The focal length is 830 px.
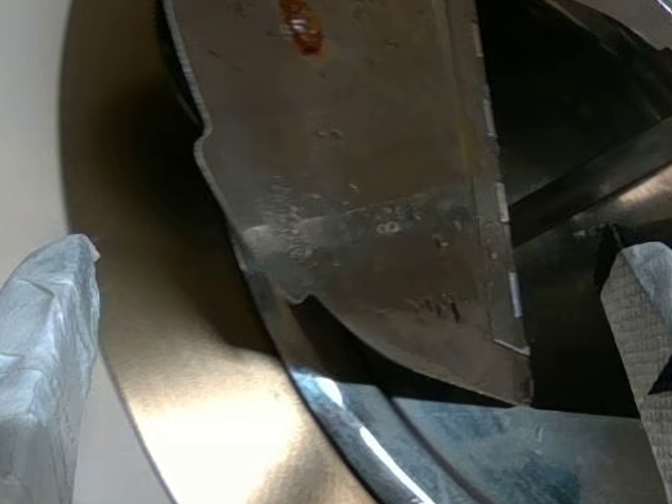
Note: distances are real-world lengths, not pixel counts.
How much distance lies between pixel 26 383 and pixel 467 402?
11.3 cm

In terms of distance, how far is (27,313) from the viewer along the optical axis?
0.097 m

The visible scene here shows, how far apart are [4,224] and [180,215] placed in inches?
1.32

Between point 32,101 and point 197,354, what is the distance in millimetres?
58

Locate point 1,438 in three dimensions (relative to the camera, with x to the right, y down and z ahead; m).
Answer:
(-0.032, 0.018, 0.078)

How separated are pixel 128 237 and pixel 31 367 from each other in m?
0.072

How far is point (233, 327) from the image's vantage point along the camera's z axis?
0.160m

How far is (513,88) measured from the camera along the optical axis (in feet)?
0.774

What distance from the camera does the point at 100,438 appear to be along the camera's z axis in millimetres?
143

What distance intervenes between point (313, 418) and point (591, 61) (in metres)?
0.154

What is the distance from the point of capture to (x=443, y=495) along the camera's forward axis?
0.541 ft

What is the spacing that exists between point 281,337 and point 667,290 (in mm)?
77

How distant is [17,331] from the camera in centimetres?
9.3

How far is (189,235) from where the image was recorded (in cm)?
16.3

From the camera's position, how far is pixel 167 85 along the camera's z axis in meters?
0.174

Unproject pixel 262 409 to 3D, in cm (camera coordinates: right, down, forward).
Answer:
(-1.4, 3.0, 15.7)

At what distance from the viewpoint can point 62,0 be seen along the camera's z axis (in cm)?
17.1

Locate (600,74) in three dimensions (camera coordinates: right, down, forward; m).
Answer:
(0.079, -0.053, 0.256)
